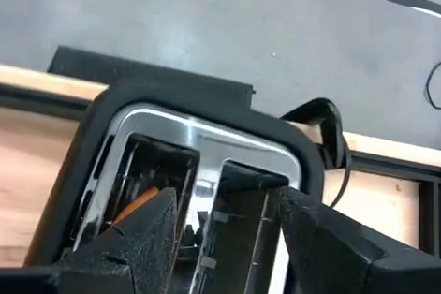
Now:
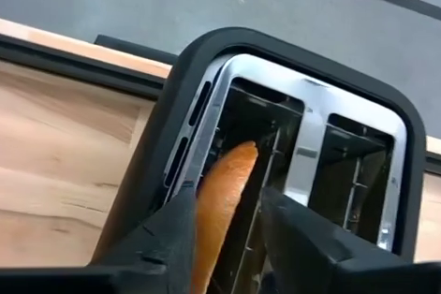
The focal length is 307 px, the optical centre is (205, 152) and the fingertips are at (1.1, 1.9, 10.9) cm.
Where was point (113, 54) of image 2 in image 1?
[55, 81]
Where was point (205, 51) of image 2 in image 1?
[106, 108]
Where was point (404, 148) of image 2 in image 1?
[299, 185]
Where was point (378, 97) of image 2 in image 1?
[275, 138]
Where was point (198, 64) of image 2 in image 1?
[100, 119]
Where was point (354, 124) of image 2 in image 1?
[250, 167]
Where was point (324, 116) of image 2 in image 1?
[219, 163]
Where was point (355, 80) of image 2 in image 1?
[253, 122]
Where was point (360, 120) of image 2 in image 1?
[254, 164]
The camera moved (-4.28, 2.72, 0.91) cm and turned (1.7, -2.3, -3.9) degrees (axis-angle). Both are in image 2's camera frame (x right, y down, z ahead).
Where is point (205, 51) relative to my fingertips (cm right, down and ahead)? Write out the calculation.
In image 1: (106, 108)
Lens distortion: small
Corrected for the turn = (106, 108) rotated by (-1.7, 2.3, 3.9) degrees = (123, 112)
Disparity in x = 123 - 205 = -82 px
Pixels from centre = 123 - 205 = -82 px
Depth = (focal length * move right - pixels from centre * move ahead) / disparity = (307 * (-4.28) - (-82) * 0.91) / (-82) = (-1313.96 - (-74.62)) / (-82) = -1239.34 / (-82) = 15.1 cm
Right of the camera = (x - centre x) * depth / focal length = (205 - 205) * 15.1 / 307 = 0.0 cm
Down from the camera = (y - centre y) * depth / focal length = (51 - 152) * 15.1 / 307 = -5.0 cm
From the fingertips = (right, down, depth) - fingertips = (0.0, -5.0, 15.1) - (1.1, 1.9, 10.9) = (-1.1, -6.9, 4.2) cm
Would closing now pinch that exact spot? no
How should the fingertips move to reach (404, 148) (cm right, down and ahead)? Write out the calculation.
In image 1: (299, 185)
Lens distortion: small
Corrected for the turn = (299, 185) rotated by (-1.7, 2.3, 3.9) degrees = (310, 202)
Disparity in x = 310 - 404 = -94 px
Pixels from centre = 310 - 205 = 105 px
Depth = (focal length * move right - pixels from centre * move ahead) / disparity = (307 * (-4.28) - 105 * 0.91) / (-94) = (-1313.96 - 95.55) / (-94) = -1409.51 / (-94) = 15.0 cm
Right of the camera = (x - centre x) * depth / focal length = (404 - 205) * 15.0 / 307 = 9.7 cm
Down from the camera = (y - centre y) * depth / focal length = (148 - 152) * 15.0 / 307 = -0.2 cm
From the fingertips = (right, down, depth) - fingertips = (9.7, -0.2, 15.0) - (1.1, 1.9, 10.9) = (8.6, -2.1, 4.1) cm
Would closing now pinch that exact spot? no
